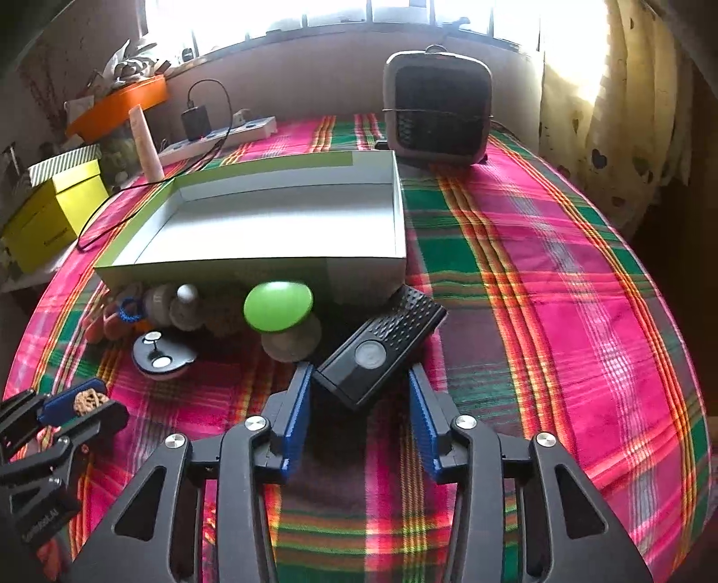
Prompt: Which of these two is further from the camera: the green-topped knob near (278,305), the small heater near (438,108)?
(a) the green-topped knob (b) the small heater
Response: (b) the small heater

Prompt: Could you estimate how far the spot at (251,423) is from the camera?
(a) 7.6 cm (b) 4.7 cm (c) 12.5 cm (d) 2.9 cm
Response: (a) 7.6 cm

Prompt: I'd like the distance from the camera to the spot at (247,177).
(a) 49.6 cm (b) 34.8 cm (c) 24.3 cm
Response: (c) 24.3 cm

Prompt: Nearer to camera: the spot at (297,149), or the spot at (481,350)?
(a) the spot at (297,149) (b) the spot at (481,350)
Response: (b) the spot at (481,350)

